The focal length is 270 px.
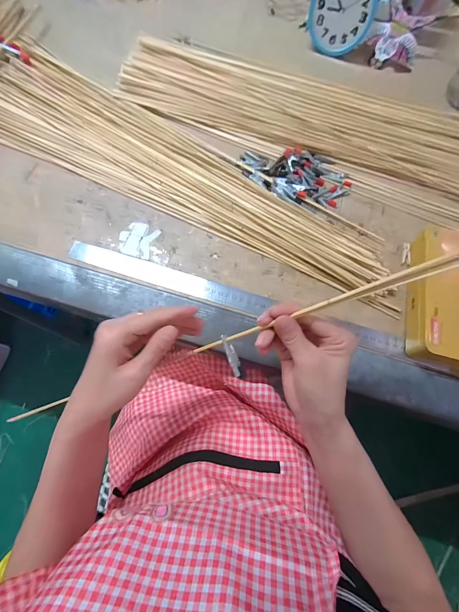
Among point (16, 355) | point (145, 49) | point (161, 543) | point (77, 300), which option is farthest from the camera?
point (16, 355)

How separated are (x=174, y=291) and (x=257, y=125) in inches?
12.84

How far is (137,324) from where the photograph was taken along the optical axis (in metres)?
0.243

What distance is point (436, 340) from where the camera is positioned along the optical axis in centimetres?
31.4

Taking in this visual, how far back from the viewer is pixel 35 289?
0.362 m

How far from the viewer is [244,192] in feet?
1.319

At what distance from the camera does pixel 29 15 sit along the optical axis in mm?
555

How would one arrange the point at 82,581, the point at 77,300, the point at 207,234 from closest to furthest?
the point at 82,581, the point at 77,300, the point at 207,234

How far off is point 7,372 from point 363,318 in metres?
1.141

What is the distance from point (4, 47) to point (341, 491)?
33.40 inches

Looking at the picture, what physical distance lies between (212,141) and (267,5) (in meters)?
0.424

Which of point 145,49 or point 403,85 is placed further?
point 403,85

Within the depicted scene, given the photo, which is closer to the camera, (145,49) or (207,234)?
(207,234)

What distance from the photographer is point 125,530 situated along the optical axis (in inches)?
8.80

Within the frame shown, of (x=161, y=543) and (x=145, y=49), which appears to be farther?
(x=145, y=49)

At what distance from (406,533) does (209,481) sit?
0.682ft

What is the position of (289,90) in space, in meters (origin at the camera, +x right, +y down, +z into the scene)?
(0.101, -0.361, 0.454)

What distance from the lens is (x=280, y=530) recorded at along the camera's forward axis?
0.240m

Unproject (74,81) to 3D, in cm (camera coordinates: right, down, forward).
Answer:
(-27.2, -39.4, 48.1)

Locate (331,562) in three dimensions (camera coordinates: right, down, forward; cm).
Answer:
(8.2, 20.6, 21.4)

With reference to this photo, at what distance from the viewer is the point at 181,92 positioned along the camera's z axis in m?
0.472

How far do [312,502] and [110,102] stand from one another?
0.674 m

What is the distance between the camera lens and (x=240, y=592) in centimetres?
18.6
